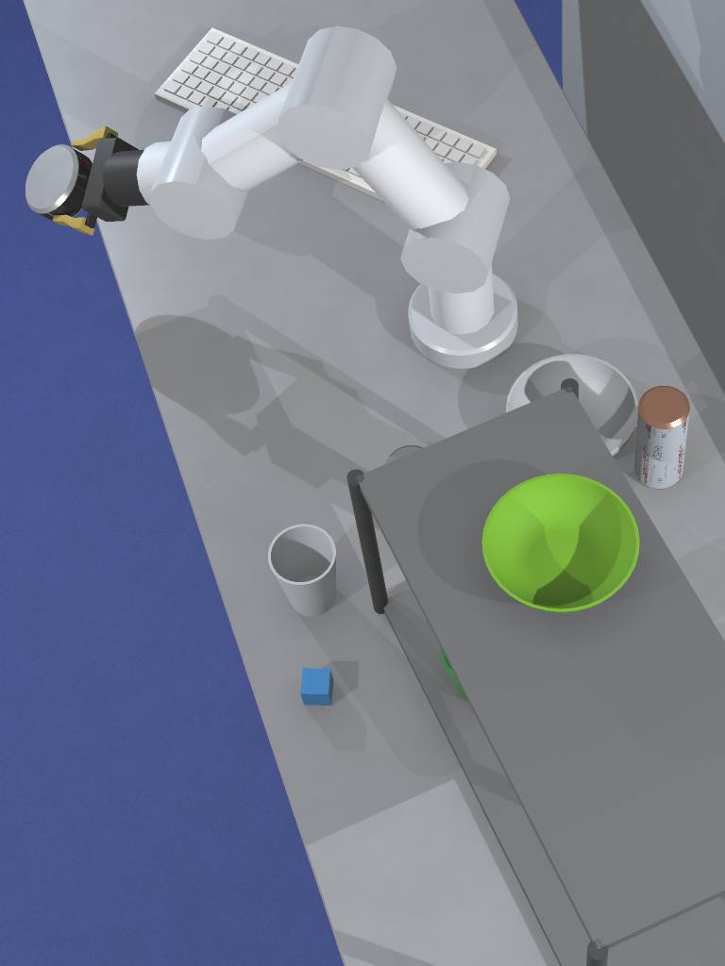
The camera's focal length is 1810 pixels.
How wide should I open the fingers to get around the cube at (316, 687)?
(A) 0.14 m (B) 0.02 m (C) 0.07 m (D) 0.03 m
(D) 0.03 m
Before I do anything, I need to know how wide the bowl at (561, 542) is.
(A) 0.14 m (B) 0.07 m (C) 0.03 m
(A) 0.14 m
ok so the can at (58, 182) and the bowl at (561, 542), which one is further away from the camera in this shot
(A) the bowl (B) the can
(B) the can
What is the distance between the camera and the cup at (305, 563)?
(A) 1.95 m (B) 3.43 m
(A) 1.95 m
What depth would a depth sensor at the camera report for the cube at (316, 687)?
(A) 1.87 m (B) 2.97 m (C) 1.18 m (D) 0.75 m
(A) 1.87 m
